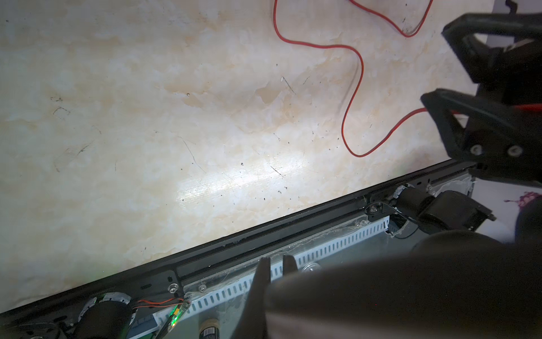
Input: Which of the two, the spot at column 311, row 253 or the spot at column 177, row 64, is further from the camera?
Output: spot at column 311, row 253
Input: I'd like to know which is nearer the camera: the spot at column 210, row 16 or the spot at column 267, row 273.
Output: spot at column 267, row 273
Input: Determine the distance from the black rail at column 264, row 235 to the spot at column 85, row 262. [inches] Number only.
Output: 10.7
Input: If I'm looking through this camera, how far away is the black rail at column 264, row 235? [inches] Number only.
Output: 14.5
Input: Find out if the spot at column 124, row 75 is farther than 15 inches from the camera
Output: No
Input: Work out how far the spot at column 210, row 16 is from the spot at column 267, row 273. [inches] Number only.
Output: 11.5
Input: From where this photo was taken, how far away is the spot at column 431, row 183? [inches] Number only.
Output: 19.8
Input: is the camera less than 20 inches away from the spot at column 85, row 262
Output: Yes
